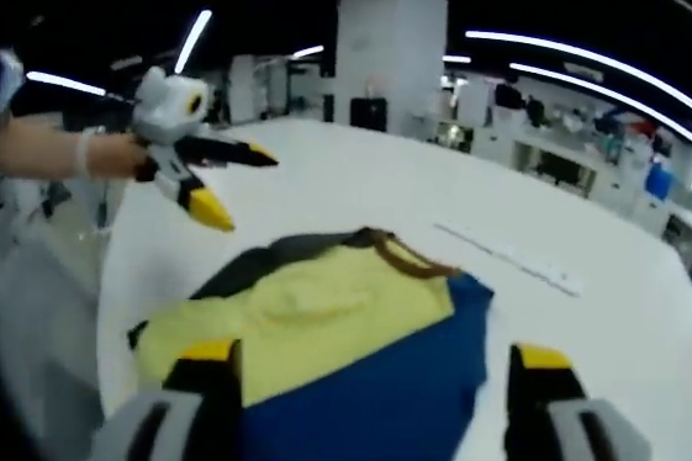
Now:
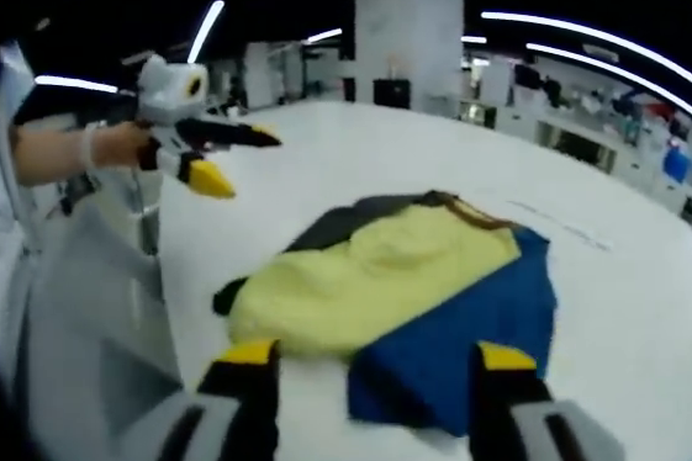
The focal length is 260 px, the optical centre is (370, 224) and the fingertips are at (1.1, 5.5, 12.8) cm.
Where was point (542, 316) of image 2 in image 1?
[460, 395]
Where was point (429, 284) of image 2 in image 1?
[333, 343]
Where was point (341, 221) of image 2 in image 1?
[250, 265]
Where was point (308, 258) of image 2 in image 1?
[203, 308]
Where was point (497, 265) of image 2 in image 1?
[424, 323]
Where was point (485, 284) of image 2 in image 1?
[404, 345]
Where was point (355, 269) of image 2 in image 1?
[248, 323]
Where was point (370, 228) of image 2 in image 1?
[279, 275]
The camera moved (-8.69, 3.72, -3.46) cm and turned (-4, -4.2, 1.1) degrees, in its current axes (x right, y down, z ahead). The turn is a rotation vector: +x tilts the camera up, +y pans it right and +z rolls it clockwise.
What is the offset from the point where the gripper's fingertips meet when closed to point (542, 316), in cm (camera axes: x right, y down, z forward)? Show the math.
In image 1: (460, 395)
Lens distortion: too large to triangulate
Depth by eye ≈ 21.6 cm
Right of the camera ≈ 17.9 cm
Down from the camera ≈ 9.5 cm
From the fingertips = (right, down, depth) − fingertips = (17.9, 9.5, 21.6) − (1.1, 5.5, 12.8) = (16.8, 4.0, 8.8) cm
Between the fingers? no
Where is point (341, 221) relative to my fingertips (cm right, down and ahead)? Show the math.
In image 1: (250, 265)
Lens distortion: too large to triangulate
Depth by eye ≈ 36.3 cm
Right of the camera = (x − centre x) × depth / focal length = (341 − 370) × 36.3 / 260 = -4.0 cm
Down from the camera = (y − centre y) × depth / focal length = (221 − 224) × 36.3 / 260 = -0.4 cm
From the fingertips = (right, down, depth) − fingertips = (-4.0, -0.4, 36.3) − (1.1, 5.5, 12.8) = (-5.1, -5.9, 23.5) cm
Between the fingers? no
